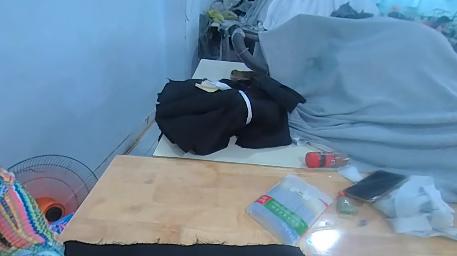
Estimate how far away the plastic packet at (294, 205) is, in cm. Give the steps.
Opposite edges: (316, 187), (274, 236)
Actual span across the view ~ 13.8 cm
Span in pixels = sqrt((316 - 274)**2 + (236 - 187)**2) = 65 px
Focal length ~ 240 px
Depth = focal length * actual span / span in pixels = 240 * 13.8 / 65 = 51.0 cm
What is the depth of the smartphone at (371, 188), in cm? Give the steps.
Opposite edges: (343, 191), (406, 177)
Actual span across the view ~ 15.0 cm
Span in pixels = sqrt((406 - 343)**2 + (191 - 177)**2) = 65 px
Depth = focal length * actual span / span in pixels = 240 * 15.0 / 65 = 55.4 cm
